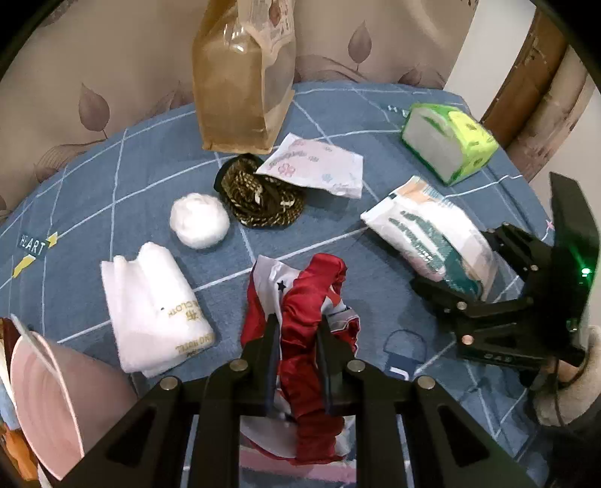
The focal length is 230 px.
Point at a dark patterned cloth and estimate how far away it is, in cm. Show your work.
Position in the image: (259, 202)
Edges: (238, 221), (271, 177)
Size in the image = sqrt((271 - 238)^2 + (221 - 177)^2) = 55 px
Real size ≈ 4.5 cm
Depth = focal length * real size / size in the image = 230 * 4.5 / 55 = 18.8 cm
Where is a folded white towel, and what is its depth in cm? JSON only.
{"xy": [154, 311], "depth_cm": 12.4}
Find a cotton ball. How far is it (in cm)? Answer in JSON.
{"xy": [198, 222], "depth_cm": 15.0}
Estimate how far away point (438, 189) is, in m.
0.226
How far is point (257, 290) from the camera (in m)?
0.130
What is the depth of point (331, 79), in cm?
32.1
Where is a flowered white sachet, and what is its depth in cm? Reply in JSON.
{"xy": [315, 165], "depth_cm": 17.8}
